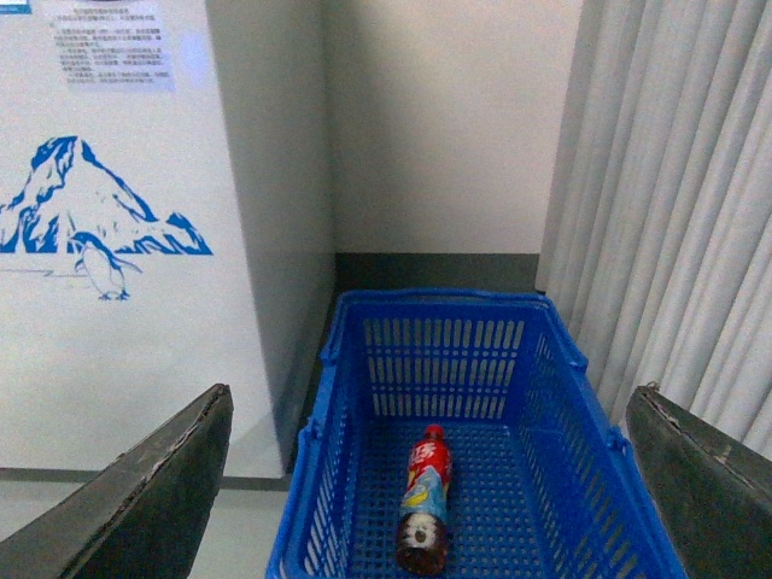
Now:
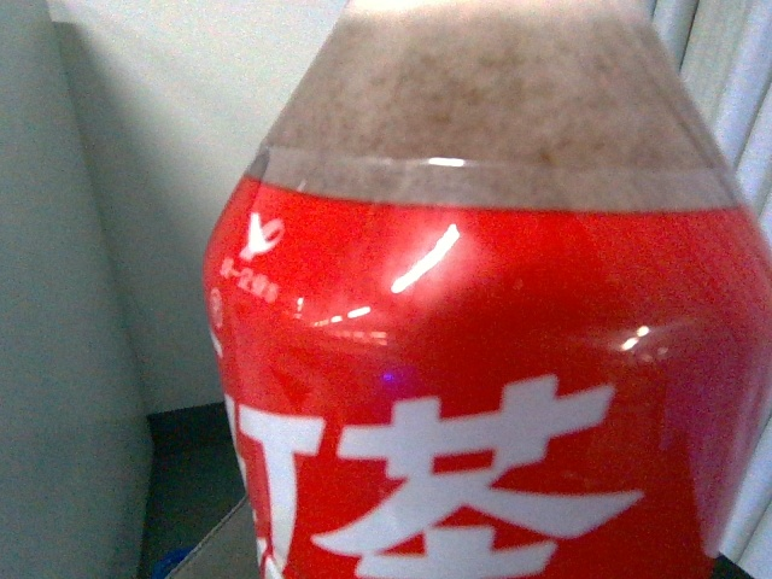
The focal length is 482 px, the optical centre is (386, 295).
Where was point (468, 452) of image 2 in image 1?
out of view
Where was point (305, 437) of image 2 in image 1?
out of view
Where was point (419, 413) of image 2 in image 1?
out of view
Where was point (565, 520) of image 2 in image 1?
out of view
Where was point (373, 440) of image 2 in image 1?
out of view
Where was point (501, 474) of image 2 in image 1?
out of view
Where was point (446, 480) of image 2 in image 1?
out of view
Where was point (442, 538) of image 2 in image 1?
out of view
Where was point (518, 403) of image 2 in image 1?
out of view
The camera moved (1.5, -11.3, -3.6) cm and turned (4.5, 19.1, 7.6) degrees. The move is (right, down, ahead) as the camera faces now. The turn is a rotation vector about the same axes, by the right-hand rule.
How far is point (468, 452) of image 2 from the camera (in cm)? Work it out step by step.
In image 1: out of view, so can't triangulate
Estimated depth ~ 9.1 cm
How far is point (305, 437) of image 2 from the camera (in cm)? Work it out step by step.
In image 1: out of view, so can't triangulate
Estimated depth ~ 9.9 cm
